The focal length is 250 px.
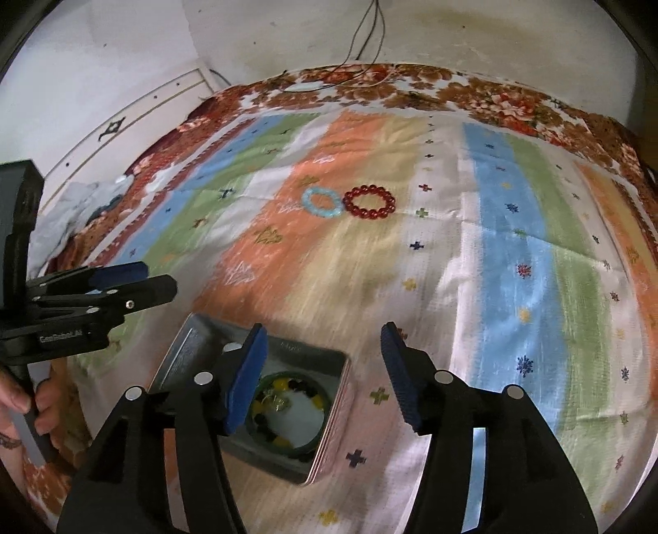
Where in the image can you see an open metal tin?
(269, 464)

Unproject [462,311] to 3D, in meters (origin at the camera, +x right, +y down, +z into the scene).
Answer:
(0.131, 0.042, 0.221)

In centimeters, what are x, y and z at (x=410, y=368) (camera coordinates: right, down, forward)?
(2.9, 3.5, 8.2)

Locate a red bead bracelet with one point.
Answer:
(389, 201)

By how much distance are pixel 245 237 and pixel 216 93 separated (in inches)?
41.13

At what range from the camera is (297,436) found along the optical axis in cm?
17.3

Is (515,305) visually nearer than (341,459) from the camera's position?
No

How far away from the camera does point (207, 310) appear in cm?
26.4

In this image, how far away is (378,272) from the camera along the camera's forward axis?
267mm

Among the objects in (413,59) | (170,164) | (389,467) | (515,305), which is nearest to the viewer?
(389,467)

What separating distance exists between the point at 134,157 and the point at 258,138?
600 millimetres

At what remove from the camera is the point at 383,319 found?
9.18 inches

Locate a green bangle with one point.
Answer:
(284, 374)

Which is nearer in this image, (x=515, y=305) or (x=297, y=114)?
(x=515, y=305)

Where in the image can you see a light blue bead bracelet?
(307, 205)

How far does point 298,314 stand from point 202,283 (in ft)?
0.45

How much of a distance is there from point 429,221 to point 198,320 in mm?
280

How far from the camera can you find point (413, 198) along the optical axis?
328 mm

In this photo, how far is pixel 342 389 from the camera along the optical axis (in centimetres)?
13.6

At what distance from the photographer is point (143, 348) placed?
23.7cm

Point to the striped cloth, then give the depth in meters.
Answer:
[513, 267], 0.238 meters

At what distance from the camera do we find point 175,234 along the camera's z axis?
1.211 ft
